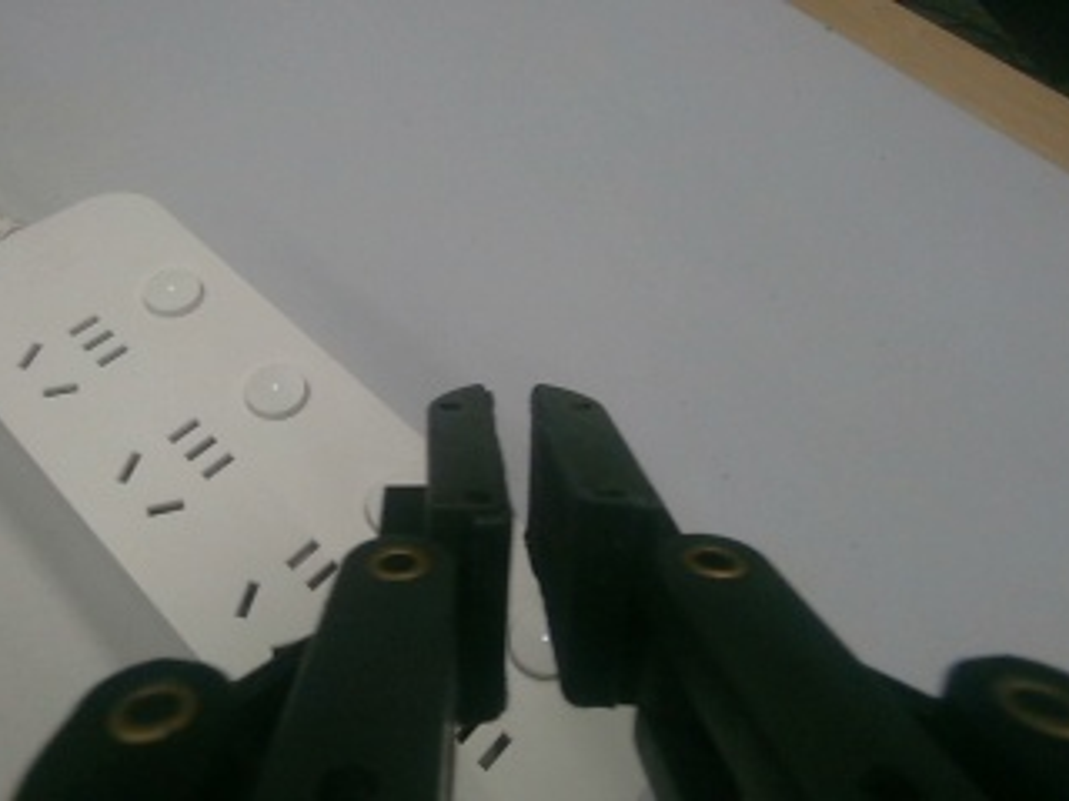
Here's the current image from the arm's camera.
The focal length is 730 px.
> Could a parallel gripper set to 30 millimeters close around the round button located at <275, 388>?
Yes.
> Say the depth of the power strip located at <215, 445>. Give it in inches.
Estimated at 6.5 inches.
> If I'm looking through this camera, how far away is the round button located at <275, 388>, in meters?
0.173 meters from the camera.
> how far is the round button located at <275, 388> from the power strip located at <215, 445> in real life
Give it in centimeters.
Around 1.9 centimeters.
